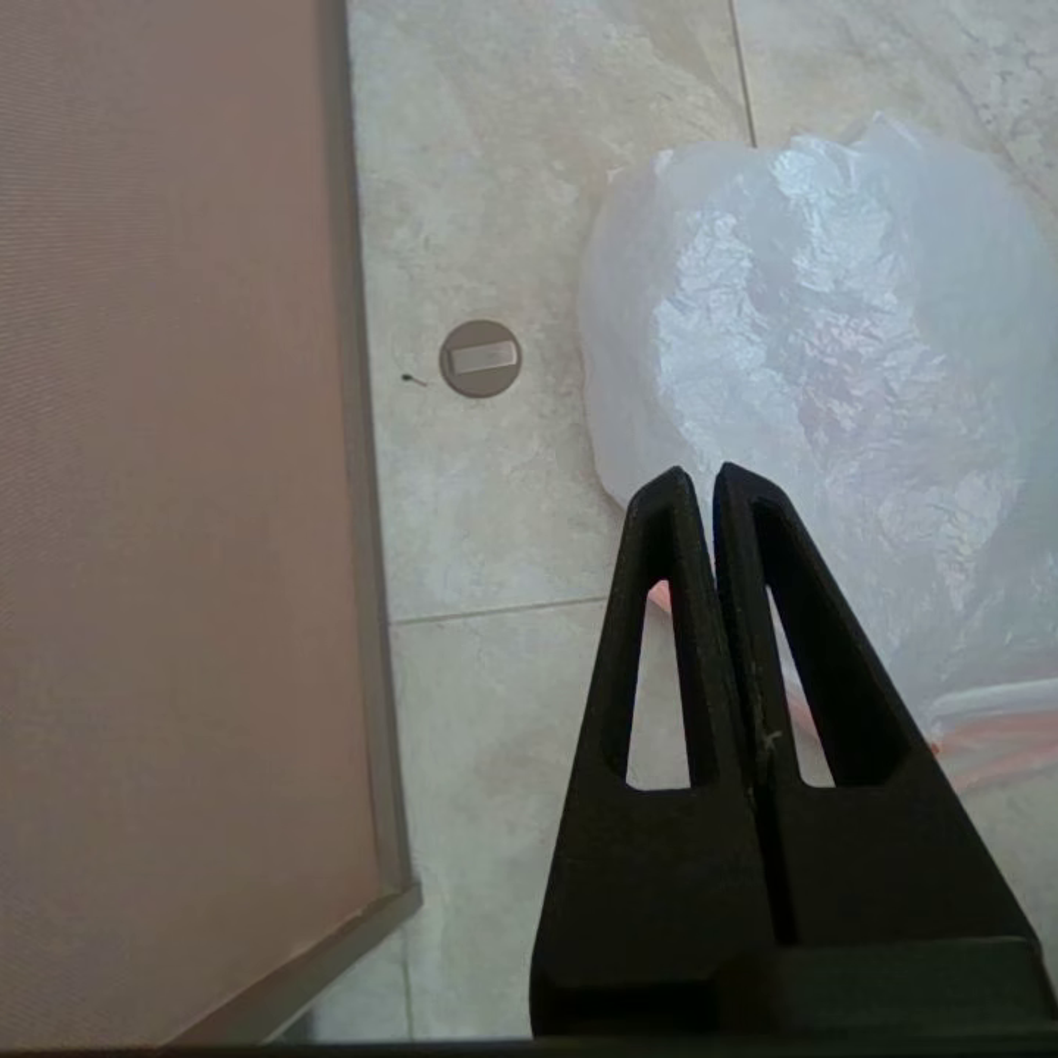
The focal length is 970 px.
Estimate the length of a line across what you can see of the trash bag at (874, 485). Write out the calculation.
Physical size ≈ 41.6 cm
Opposite edges: (771, 150), (966, 784)
Size in the image = √((966 - 771)² + (784 - 150)²) = 663 px
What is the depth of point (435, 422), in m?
0.688
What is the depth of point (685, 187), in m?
0.544
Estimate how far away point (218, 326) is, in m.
0.449
